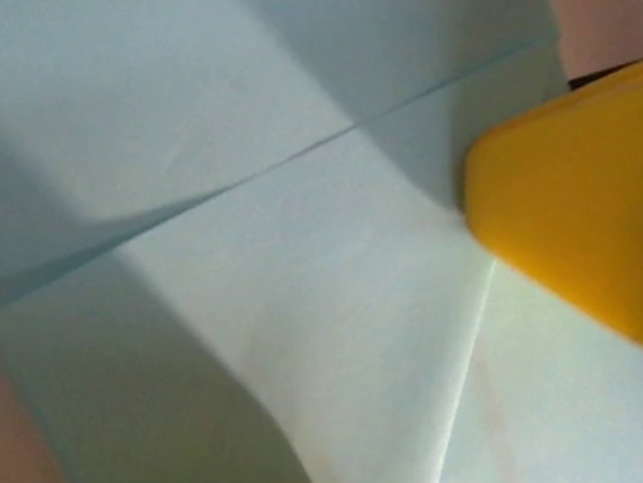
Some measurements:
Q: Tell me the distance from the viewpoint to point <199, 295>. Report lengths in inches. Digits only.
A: 3.4
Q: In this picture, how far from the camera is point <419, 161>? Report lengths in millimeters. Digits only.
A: 103
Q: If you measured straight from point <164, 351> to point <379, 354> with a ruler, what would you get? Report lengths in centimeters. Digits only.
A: 3.1
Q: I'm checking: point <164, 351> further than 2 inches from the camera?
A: Yes
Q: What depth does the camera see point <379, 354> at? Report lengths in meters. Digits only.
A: 0.098
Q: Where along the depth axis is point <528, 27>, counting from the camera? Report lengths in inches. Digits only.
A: 4.5
